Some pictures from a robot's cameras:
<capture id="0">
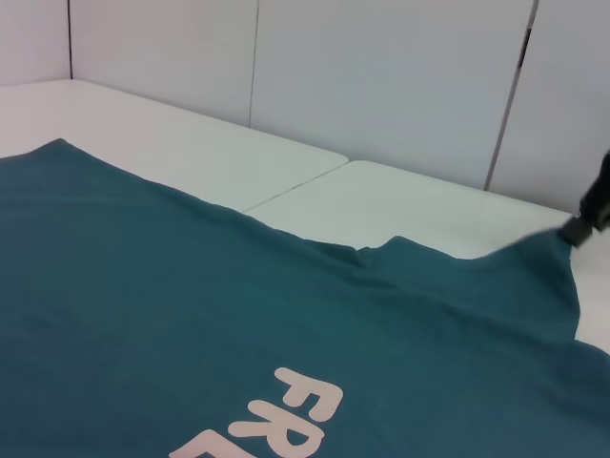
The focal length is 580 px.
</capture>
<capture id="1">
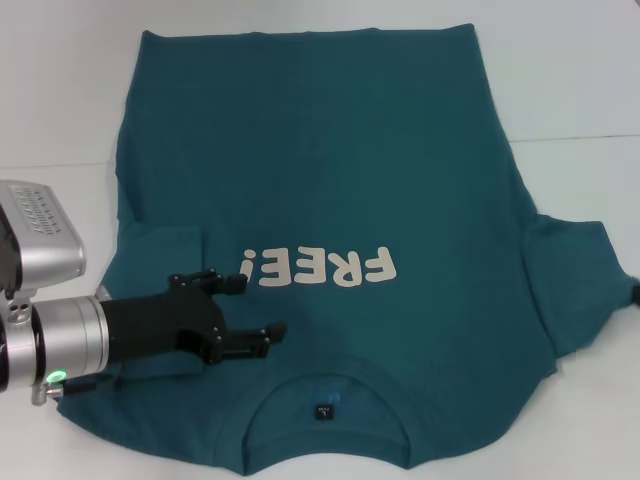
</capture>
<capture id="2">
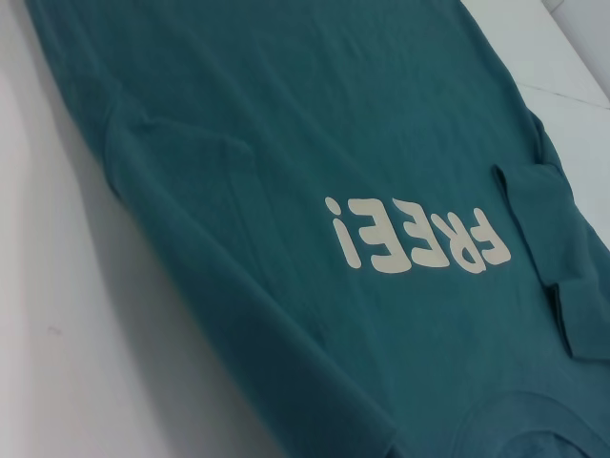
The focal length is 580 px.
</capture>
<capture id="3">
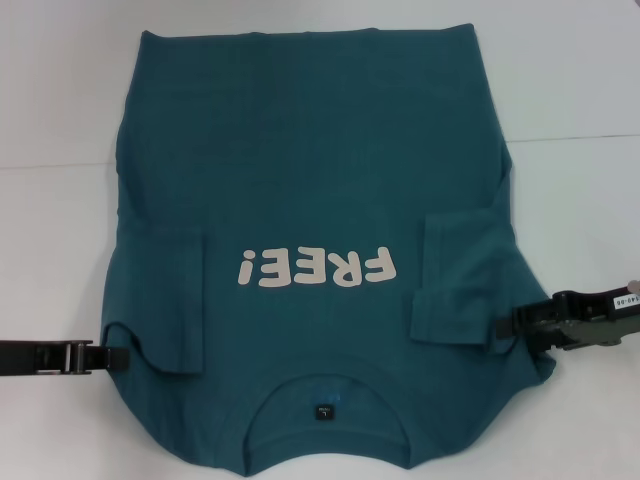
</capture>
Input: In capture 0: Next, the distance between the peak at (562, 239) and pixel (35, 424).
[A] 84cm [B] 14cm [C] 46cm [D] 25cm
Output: [C] 46cm
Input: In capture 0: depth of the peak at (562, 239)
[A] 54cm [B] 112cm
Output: [A] 54cm
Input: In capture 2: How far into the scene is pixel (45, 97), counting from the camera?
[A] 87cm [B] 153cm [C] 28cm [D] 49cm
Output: [C] 28cm
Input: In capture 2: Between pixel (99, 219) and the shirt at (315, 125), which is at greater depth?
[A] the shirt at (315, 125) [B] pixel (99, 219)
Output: [A] the shirt at (315, 125)
